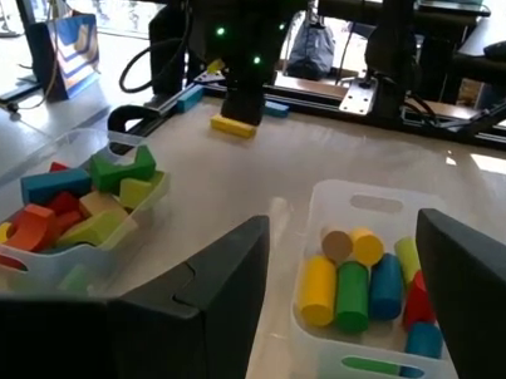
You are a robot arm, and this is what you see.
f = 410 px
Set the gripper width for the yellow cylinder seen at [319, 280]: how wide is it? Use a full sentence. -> The width across the yellow cylinder seen at [319, 280] works out to 3.1 cm.
